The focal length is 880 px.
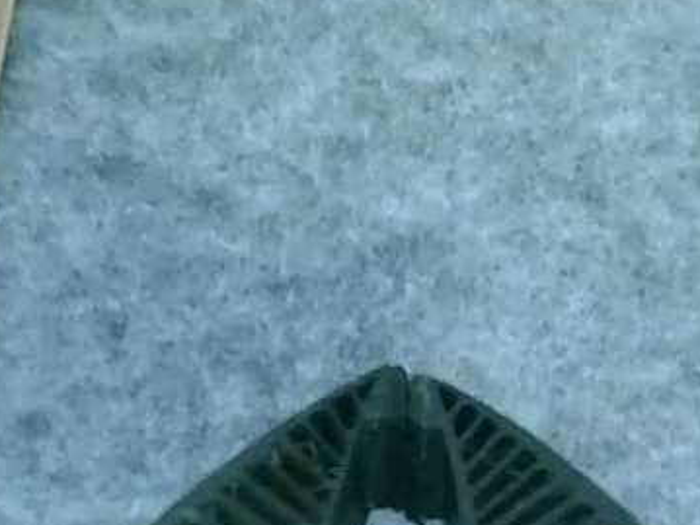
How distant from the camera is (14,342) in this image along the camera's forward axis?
14.9cm

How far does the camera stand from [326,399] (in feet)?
0.379

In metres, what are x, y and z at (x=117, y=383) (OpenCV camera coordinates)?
(-0.036, 0.019, 0.145)

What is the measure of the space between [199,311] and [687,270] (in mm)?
77

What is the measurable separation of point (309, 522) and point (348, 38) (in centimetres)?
7.9

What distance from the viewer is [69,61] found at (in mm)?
153

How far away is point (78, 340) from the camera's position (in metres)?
0.147

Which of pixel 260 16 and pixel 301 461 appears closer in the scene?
pixel 301 461

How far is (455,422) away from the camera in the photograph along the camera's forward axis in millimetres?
115

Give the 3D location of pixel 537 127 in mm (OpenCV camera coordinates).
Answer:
(30, -21, 137)

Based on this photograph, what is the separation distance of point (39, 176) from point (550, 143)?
8.3cm

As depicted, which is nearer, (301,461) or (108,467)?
(301,461)

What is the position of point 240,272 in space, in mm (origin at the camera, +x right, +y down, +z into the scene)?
(-17, 1, 143)

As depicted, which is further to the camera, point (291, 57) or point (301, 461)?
point (291, 57)

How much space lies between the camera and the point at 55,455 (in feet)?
0.480

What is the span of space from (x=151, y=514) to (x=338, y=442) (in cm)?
4.5

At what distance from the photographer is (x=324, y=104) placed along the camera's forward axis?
0.470 feet

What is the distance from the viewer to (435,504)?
0.377ft

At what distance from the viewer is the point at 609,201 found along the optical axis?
0.134 metres
